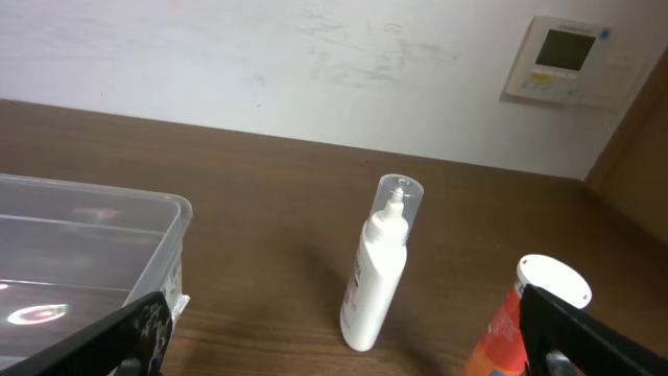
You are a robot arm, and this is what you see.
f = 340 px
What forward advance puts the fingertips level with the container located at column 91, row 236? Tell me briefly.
5.9 inches along the approach axis.
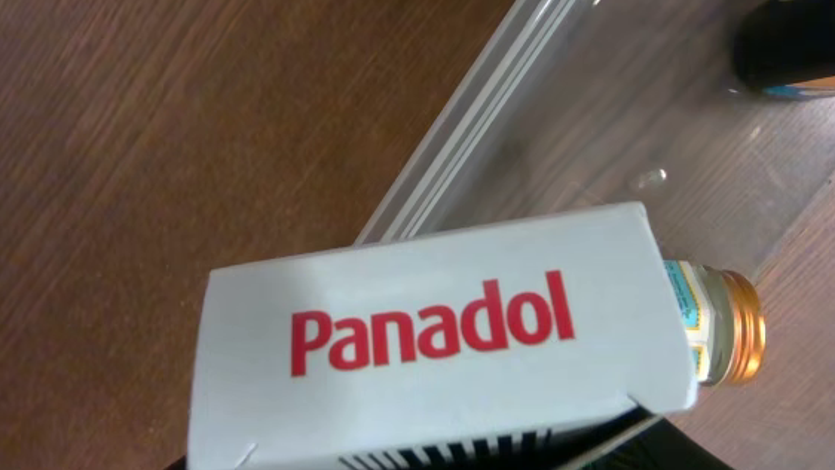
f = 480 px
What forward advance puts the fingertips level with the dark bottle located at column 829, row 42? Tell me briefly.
2.5 inches along the approach axis.
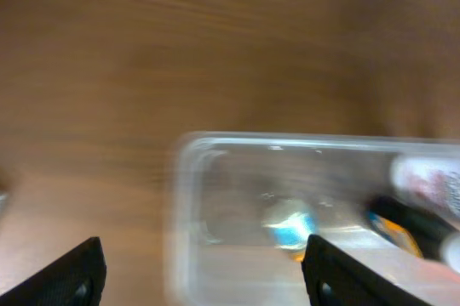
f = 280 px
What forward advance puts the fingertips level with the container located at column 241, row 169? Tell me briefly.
7.4 inches along the approach axis.
